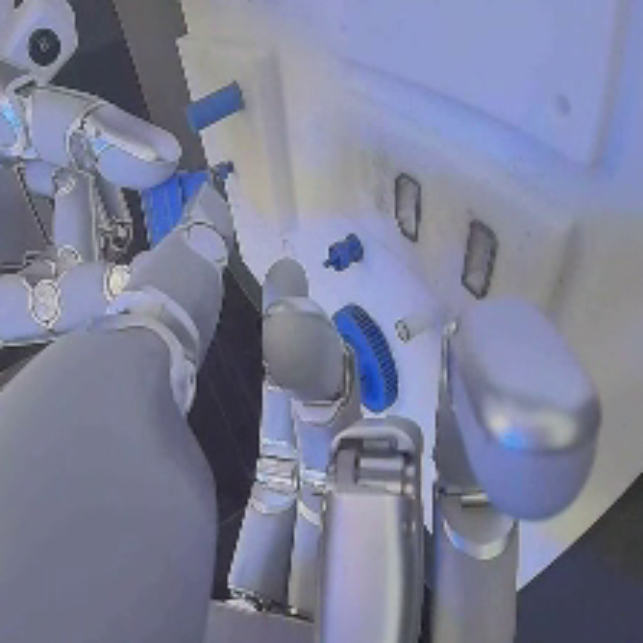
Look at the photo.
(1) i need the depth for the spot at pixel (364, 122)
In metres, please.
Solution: Looks like 0.169 metres.
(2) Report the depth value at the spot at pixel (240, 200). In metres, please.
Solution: The depth is 0.331 metres.
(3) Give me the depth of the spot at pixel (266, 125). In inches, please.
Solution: Roughly 9.4 inches.
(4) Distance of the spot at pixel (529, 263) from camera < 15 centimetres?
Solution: Yes.
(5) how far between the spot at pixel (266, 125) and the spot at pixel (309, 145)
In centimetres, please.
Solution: About 3.6 centimetres apart.
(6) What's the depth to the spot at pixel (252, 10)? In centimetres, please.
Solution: Approximately 20.9 centimetres.
